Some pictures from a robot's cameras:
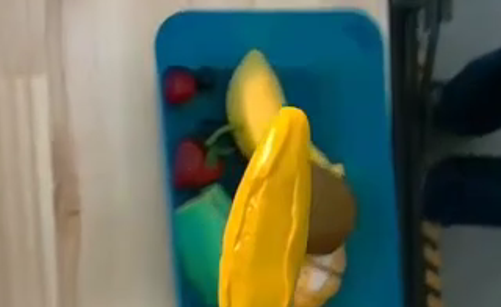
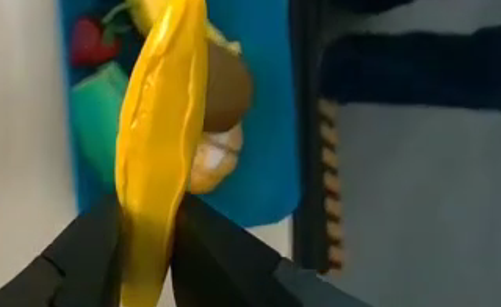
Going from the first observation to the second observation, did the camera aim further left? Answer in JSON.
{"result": "no"}
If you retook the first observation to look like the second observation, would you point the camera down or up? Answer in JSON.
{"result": "down"}
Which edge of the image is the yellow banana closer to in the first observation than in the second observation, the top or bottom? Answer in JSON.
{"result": "bottom"}
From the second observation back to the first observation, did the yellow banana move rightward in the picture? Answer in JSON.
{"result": "yes"}
